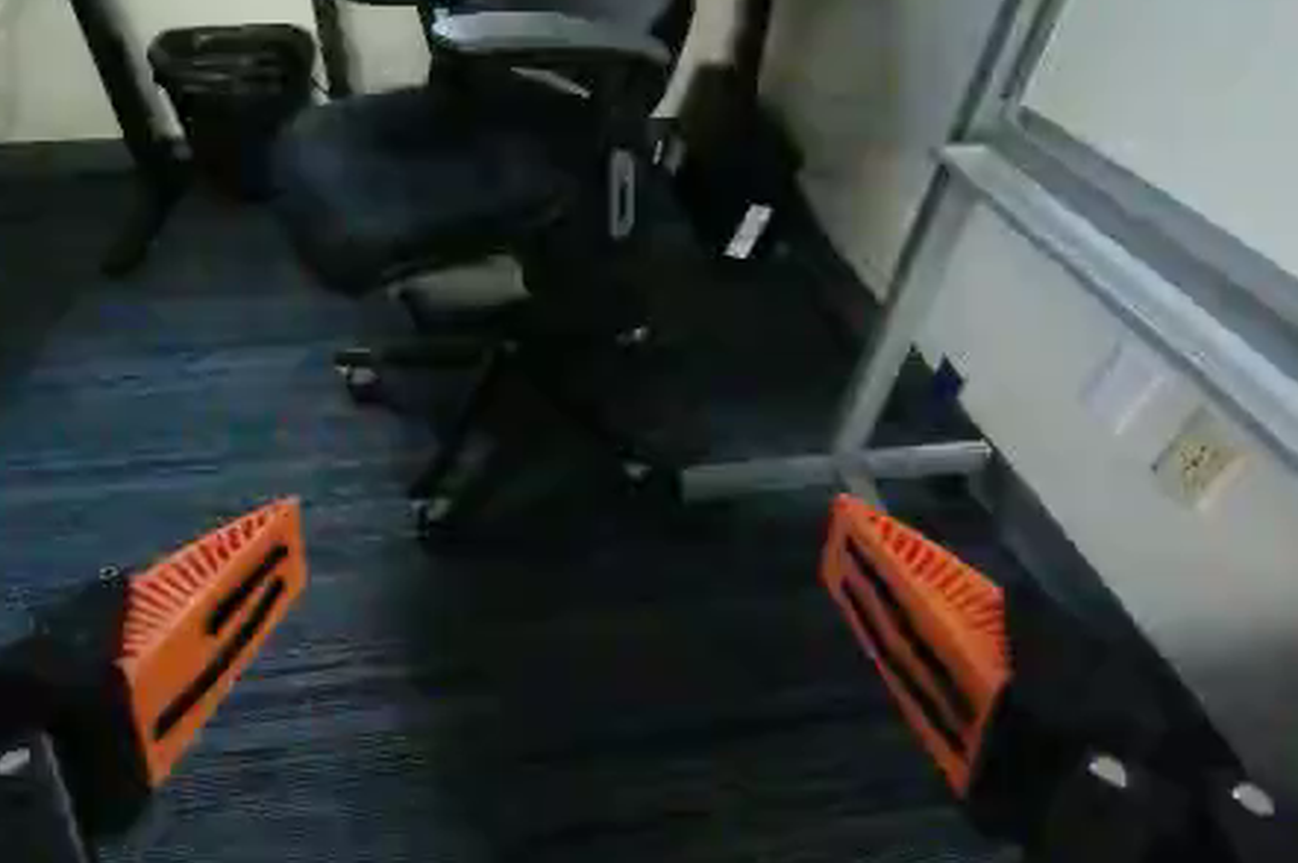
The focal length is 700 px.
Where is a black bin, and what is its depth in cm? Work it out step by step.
Location: (239, 80)
Edge pixels: (230, 27), (230, 192)
Span in the image = 192 - 27 = 165 px
Actual span ≈ 41.3 cm
Distance = focal length · actual span / span in the image = 700 · 41.3 / 165 = 175.2 cm
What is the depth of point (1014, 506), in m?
1.143
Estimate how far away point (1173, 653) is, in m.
0.892
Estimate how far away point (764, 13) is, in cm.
190.6
